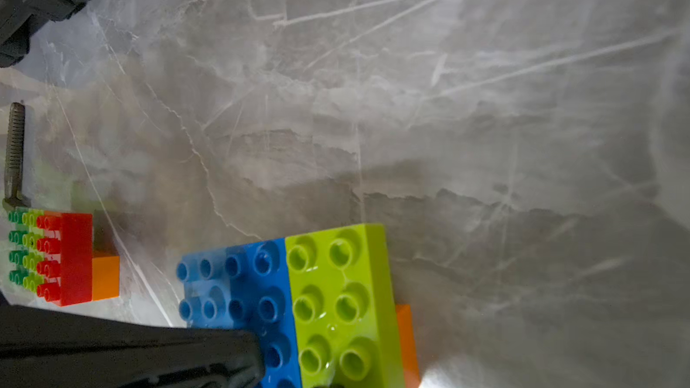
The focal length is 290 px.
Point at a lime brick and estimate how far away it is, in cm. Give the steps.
Pixel: (337, 261)
Edge pixels: (297, 342), (398, 330)
Size in the image = √((398 - 297)² + (342 - 330)²) = 102 px
Real size ≈ 3.5 cm
Distance = focal length · real size / size in the image = 290 · 3.5 / 102 = 10.0 cm
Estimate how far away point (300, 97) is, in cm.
14.8
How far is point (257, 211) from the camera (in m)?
0.17
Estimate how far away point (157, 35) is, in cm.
20.7
